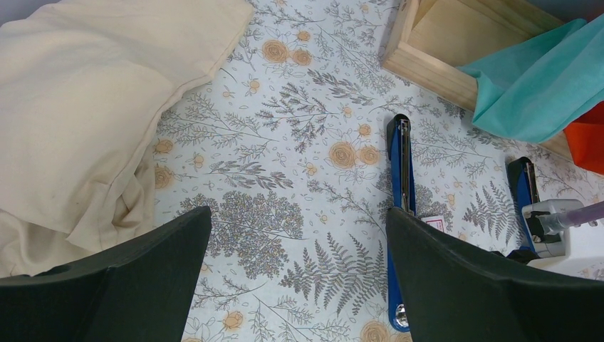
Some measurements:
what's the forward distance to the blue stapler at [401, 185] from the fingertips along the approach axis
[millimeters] 172 mm
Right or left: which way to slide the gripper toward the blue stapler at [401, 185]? Right
